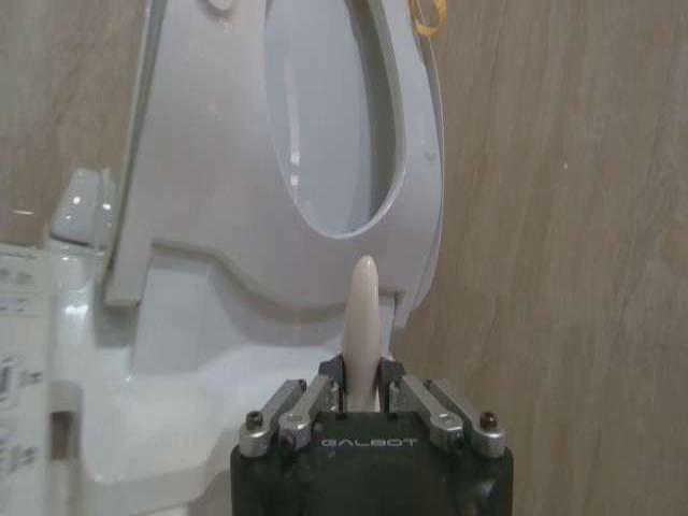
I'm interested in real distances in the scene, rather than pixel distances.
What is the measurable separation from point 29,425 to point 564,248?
718 millimetres

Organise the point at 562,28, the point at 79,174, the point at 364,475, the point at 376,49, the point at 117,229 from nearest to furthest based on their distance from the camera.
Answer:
the point at 364,475, the point at 117,229, the point at 79,174, the point at 376,49, the point at 562,28

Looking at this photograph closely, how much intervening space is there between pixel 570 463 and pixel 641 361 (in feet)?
0.542

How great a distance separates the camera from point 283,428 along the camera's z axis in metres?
0.119

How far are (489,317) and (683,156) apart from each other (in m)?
0.352

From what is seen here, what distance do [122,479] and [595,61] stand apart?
0.824m

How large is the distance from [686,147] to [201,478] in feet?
2.395

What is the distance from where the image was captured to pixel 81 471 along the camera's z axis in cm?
24.3

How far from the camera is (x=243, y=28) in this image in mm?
298

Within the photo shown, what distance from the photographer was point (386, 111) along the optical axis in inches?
18.94

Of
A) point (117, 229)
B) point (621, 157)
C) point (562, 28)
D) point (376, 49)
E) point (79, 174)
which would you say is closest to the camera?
point (117, 229)

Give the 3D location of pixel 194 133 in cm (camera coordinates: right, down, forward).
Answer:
(-11.9, -7.6, 27.5)

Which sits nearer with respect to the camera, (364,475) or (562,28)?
(364,475)

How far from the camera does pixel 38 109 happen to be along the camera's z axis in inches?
17.95

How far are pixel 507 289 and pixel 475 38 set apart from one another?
18.01 inches

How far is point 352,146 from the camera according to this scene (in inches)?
18.64

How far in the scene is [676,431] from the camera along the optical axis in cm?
49.0

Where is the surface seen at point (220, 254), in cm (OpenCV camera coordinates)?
(-11.4, -0.5, 31.9)

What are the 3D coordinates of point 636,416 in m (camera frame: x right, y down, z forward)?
(0.445, 0.177, 0.522)

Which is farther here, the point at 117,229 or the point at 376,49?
the point at 376,49

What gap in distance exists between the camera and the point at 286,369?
1.195 ft

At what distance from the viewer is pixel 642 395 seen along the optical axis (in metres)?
0.520

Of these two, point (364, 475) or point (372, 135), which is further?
point (372, 135)
